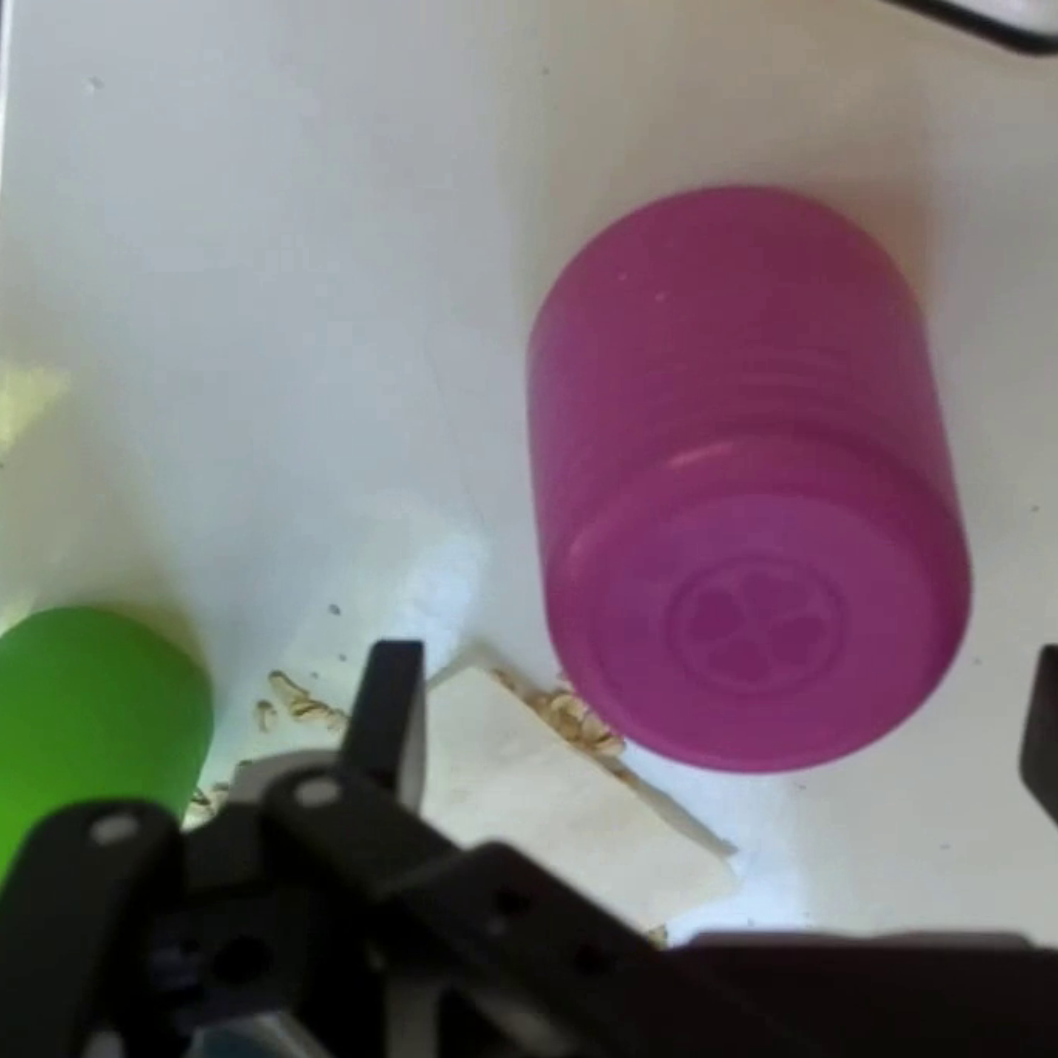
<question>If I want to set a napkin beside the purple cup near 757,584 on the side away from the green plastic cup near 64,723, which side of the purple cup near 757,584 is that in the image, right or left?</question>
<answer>Right</answer>
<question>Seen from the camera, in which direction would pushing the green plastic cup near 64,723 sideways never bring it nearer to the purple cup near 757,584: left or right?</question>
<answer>Left</answer>
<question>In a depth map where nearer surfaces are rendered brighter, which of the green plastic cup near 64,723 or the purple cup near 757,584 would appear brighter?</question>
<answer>The purple cup</answer>
